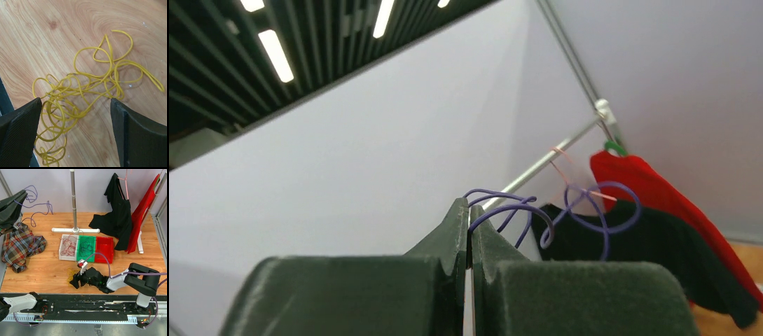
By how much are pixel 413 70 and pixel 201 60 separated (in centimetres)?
255.5

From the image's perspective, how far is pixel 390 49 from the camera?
3735 mm

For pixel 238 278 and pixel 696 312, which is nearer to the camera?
pixel 238 278

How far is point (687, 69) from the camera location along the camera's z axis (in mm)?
761

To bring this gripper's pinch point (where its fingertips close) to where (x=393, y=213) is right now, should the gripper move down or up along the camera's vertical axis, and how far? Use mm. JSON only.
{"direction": "down", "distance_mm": 86}

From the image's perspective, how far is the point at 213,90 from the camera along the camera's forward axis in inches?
104.61

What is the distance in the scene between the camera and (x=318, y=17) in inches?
103.25

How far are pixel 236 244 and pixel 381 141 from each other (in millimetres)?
367

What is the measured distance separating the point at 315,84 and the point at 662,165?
3621 mm

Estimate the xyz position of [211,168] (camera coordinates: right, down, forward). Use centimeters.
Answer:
(-52.2, -0.6, 59.9)

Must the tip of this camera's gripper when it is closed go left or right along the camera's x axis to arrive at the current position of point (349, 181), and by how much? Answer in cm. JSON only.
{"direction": "left", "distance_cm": 28.4}

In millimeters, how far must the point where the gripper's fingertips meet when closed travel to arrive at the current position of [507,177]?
735

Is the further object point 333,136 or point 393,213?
point 393,213

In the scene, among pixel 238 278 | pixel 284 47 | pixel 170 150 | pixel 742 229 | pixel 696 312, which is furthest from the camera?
pixel 170 150

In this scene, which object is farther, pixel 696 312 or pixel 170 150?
pixel 170 150

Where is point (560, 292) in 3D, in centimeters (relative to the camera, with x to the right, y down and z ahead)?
(1.0, 1.3, 3.3)

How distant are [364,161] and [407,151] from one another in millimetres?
107

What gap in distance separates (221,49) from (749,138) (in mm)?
3223

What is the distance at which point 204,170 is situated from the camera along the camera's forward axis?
595 millimetres

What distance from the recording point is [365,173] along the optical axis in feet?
2.36

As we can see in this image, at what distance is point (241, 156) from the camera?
0.62 meters

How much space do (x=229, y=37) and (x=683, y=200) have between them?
3009 millimetres

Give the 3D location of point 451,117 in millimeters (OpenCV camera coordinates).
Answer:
(-53, -144, 813)

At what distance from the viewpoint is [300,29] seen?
8.651 ft

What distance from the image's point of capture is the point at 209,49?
88.74 inches

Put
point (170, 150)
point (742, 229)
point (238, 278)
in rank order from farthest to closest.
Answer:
1. point (170, 150)
2. point (742, 229)
3. point (238, 278)

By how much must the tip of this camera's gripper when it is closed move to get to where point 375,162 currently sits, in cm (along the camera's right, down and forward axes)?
(-23.1, -3.9, 58.0)
